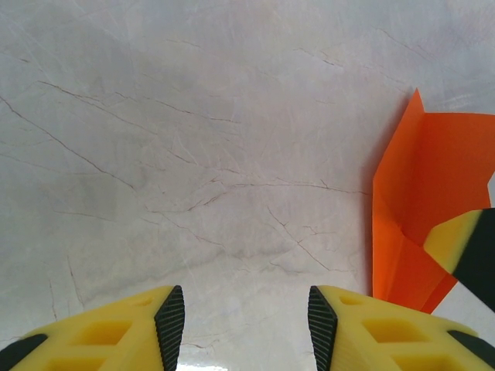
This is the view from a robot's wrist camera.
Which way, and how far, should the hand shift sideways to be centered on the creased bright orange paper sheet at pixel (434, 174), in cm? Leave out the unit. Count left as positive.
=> -13.4
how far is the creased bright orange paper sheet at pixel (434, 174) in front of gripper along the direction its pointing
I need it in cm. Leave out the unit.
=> 12.6
